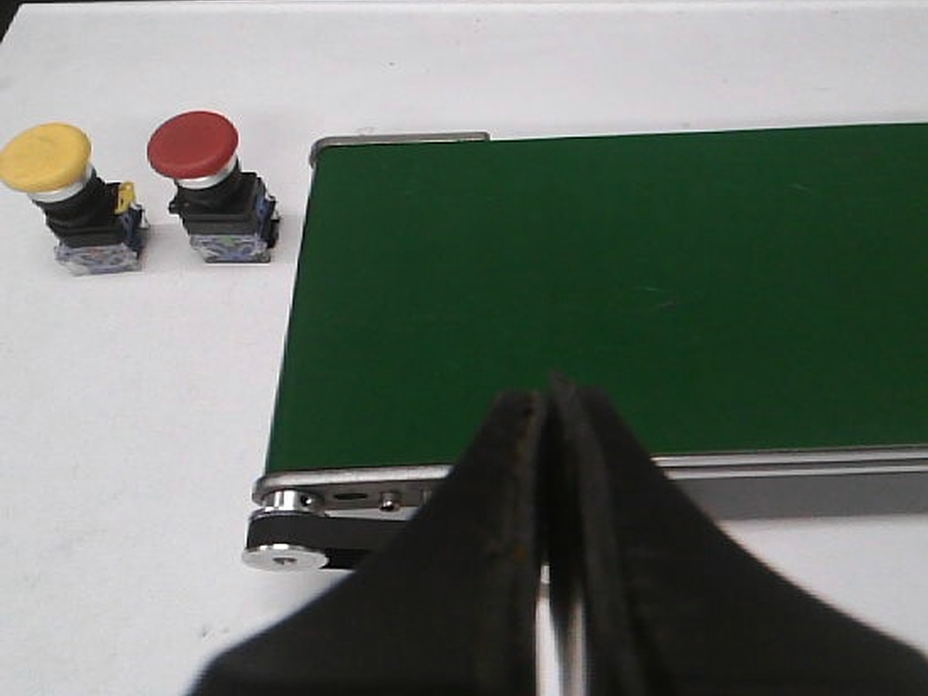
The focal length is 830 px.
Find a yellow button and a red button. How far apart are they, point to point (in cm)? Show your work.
Yellow button: pixel (46, 156), depth ≈ 36.0 cm
Red button: pixel (193, 146), depth ≈ 36.2 cm
Difference in the image plane ≈ 6.2 cm
Depth difference = 36.2 - 36.0 = 0.2 cm
Distance = sqrt(difference in the image plane^2 + depth difference^2) = sqrt(6.2^2 + 0.2^2) = 6.2 cm
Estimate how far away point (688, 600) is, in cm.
6.4
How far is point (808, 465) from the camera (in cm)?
28.8
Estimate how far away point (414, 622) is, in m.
0.061
